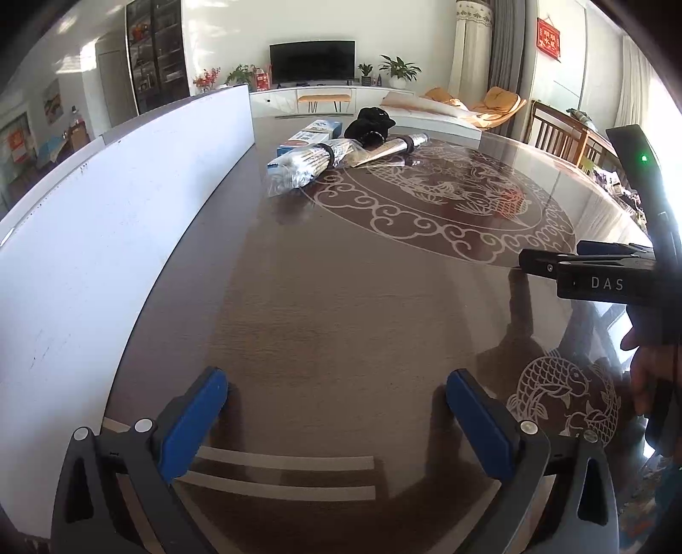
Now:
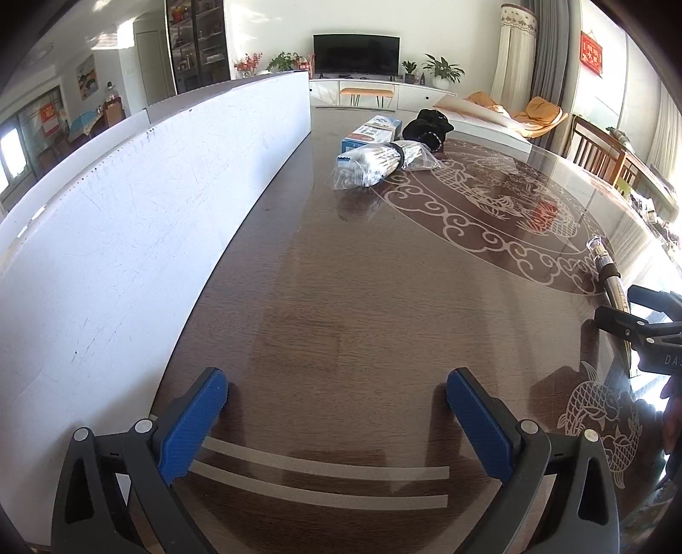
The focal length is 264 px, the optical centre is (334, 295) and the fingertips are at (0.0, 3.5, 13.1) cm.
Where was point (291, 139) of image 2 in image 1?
[231, 153]
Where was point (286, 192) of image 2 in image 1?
[227, 204]
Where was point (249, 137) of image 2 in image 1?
[185, 155]
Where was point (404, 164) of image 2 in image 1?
[334, 162]
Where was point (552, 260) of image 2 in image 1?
[495, 238]
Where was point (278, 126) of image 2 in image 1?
[215, 141]
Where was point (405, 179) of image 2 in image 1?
[338, 178]
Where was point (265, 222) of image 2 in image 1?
[207, 234]
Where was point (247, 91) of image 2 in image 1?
[184, 112]
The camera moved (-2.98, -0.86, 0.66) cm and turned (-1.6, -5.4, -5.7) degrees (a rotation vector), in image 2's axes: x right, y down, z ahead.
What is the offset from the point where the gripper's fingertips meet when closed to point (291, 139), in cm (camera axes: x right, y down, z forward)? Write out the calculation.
Same point in image 1: (231, 153)
Lens distortion: too large to triangulate
Estimated depth ≈ 25.9 cm
Right of the camera ≈ -4.9 cm
Down from the camera ≈ -17.6 cm
From the fingertips = (right, down, depth) - fingertips = (-4.9, -17.6, 25.9) - (0.0, 3.5, 13.1) = (-4.9, -21.1, 12.8) cm
Would closing now pinch that exact spot? no
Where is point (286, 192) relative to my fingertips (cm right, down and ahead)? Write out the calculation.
Same point in image 1: (227, 204)
Lens distortion: too large to triangulate
Estimated depth ≈ 21.7 cm
Right of the camera ≈ -4.2 cm
Down from the camera ≈ -9.1 cm
From the fingertips = (right, down, depth) - fingertips = (-4.2, -9.1, 21.7) - (0.0, 3.5, 13.1) = (-4.2, -12.6, 8.6) cm
Would closing now pinch that exact spot? no
